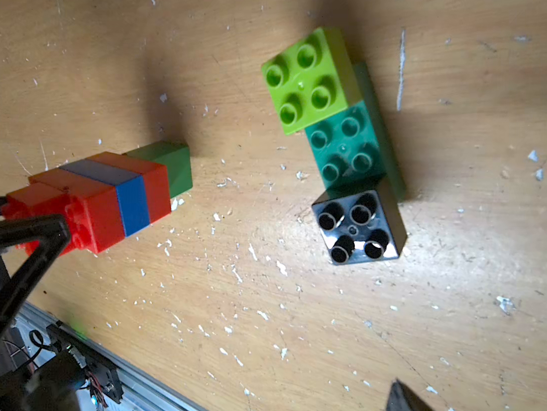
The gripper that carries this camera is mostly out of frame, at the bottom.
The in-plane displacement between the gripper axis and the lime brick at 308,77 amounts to 0.033 m right and 0.072 m up.
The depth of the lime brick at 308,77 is 0.140 m.
